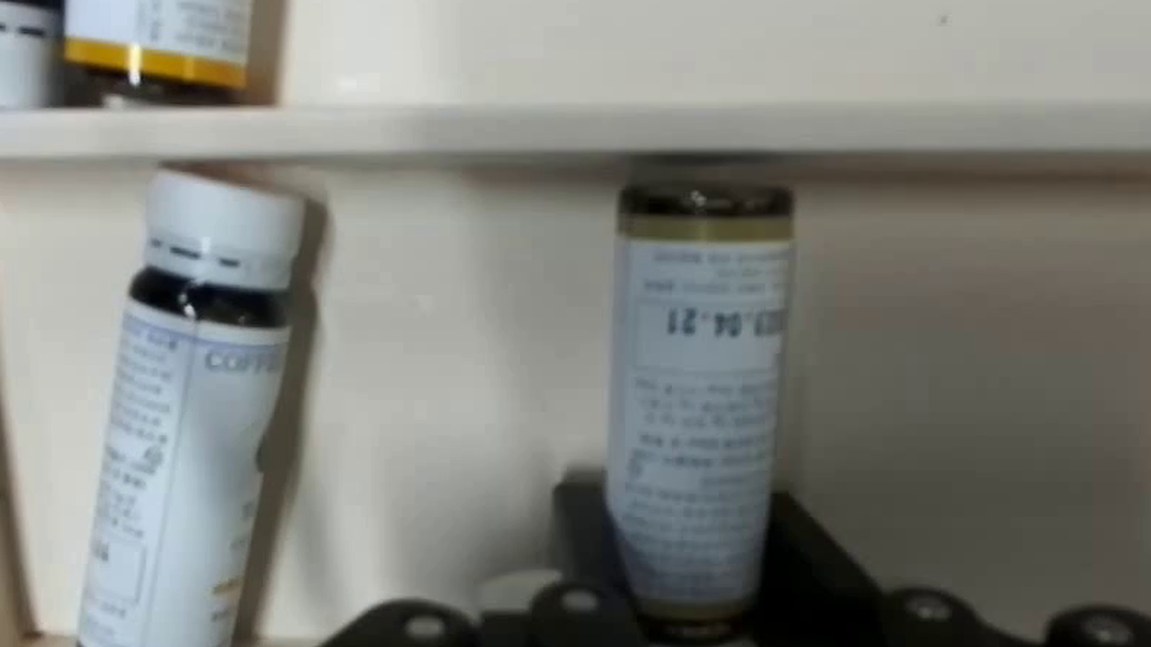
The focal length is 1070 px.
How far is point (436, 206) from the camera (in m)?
0.167
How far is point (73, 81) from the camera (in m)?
0.147
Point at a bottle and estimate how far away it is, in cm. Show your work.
Pixel: (202, 316)
Edge pixels: (109, 422), (261, 445)
Size in the image = √((261 - 109)² + (445 - 422)²) = 154 px
True size ≈ 2.2 cm
Depth = focal length · true size / size in the image = 1070 · 2.2 / 154 = 15.3 cm
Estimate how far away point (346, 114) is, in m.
0.146
